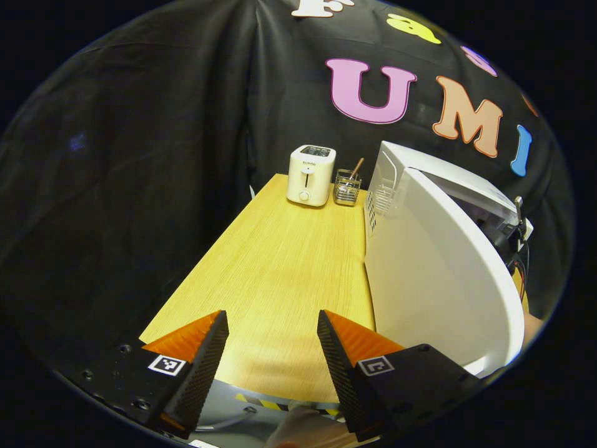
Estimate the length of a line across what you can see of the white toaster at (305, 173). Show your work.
True size ≈ 11.8 cm
Opposite edges: (288, 171), (331, 178)
Size in pixels = √((331 − 288)² + (178 − 171)²) = 44 px
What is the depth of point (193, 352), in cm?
8.1
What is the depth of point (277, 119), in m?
0.640
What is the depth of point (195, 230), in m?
0.538
